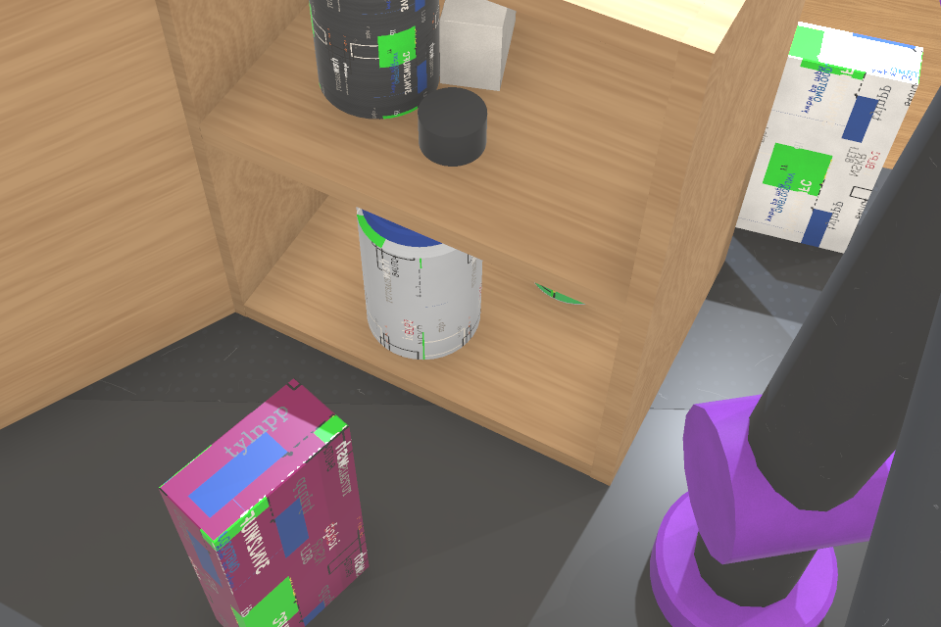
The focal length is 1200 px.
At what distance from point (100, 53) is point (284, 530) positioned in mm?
276

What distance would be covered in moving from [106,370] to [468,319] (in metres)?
0.258

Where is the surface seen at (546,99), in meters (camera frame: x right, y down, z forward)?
(0.047, -0.131, 0.737)

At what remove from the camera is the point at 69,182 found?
0.703m

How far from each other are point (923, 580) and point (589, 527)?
1.608ft

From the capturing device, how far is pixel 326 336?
0.861 meters

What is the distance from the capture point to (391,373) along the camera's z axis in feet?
2.770

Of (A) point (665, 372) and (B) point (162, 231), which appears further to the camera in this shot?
(A) point (665, 372)

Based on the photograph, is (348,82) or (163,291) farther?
(163,291)

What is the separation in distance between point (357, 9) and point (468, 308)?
240 millimetres

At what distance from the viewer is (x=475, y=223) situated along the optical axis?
68.0cm

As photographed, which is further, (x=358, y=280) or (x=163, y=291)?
(x=358, y=280)

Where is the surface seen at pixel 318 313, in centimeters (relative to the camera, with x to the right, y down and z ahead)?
(-11.0, 0.0, 87.2)

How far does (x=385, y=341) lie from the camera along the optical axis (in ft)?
2.759

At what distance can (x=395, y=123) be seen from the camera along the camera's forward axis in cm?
72.4

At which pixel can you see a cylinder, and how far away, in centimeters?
(452, 126), 68.9 centimeters

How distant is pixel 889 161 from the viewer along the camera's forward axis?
83.08 inches

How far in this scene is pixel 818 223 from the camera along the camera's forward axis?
2.986ft
